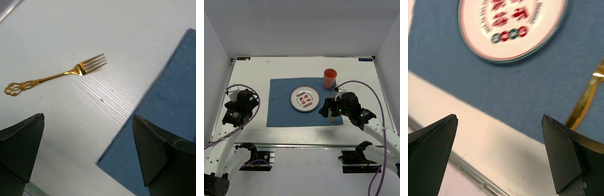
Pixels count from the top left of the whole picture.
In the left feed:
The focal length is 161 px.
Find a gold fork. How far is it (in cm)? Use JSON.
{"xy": [55, 75], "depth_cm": 31.7}
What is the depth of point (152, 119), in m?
0.33
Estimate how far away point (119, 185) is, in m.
0.32
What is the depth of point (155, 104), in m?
0.34
